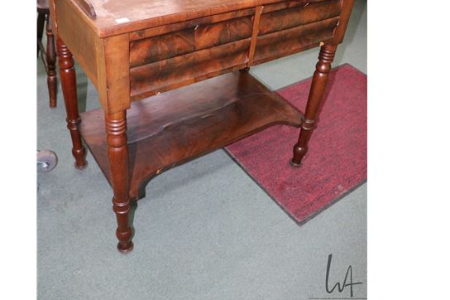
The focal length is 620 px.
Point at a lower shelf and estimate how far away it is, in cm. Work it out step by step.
Pixel: (189, 123)
Edges: (91, 152), (283, 99)
Size in pixels = √((283 − 91)² + (152 − 99)²) = 199 px
True size ≈ 78.0 cm
Distance = focal length × true size / size in pixels = 620 × 78.0 / 199 = 243.0 cm
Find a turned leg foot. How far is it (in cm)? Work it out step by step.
Pixel: (120, 176)
Edges: (115, 113), (125, 251)
Size in pixels = √((125 − 115)² + (251 − 113)²) = 138 px
True size ≈ 43.3 cm
Distance = focal length × true size / size in pixels = 620 × 43.3 / 138 = 194.5 cm
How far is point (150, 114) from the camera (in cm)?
246.8
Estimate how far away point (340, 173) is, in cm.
255.1
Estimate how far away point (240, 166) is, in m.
2.55
